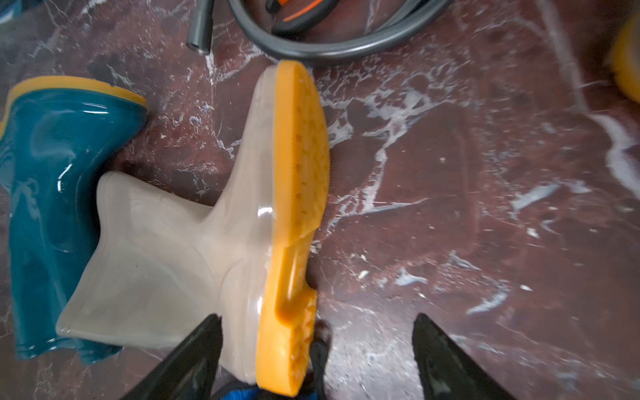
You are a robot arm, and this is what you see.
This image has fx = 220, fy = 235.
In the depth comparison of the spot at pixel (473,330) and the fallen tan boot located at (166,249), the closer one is the spot at pixel (473,330).
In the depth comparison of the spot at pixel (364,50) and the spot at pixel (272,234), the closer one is the spot at pixel (272,234).
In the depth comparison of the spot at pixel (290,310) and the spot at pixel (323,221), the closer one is the spot at pixel (290,310).
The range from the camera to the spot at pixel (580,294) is seven inches.
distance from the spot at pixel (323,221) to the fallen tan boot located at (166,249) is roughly six inches
